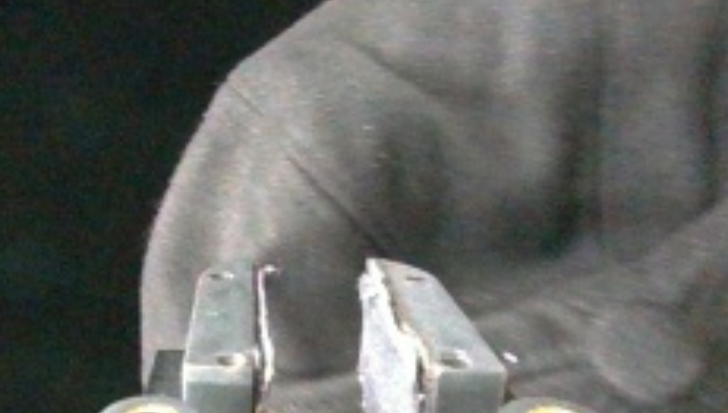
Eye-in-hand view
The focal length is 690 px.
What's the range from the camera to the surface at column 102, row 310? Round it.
about 47 inches
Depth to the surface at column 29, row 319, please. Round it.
about 44 inches
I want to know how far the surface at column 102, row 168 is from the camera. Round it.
about 46 inches
